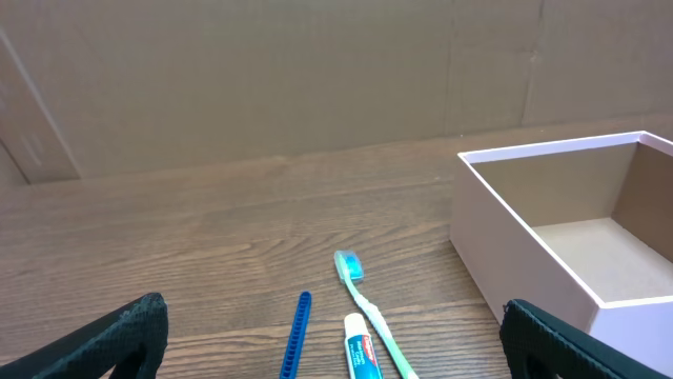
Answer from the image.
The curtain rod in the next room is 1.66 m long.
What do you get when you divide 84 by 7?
Dividing 84 by 7 gives 12.
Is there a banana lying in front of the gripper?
No, there is no banana in view.
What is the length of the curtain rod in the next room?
1.66 m
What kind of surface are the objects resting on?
A brown wood-grain surface
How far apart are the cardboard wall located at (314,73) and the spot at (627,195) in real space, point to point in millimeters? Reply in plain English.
The straight-line distance between the cardboard wall located at (314,73) and the spot at (627,195) is 433mm.
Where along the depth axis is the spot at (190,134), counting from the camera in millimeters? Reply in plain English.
The spot at (190,134) appears at a camera distance of 576mm.
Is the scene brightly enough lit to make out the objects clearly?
Yes, the lighting is even and the objects are clear to see.
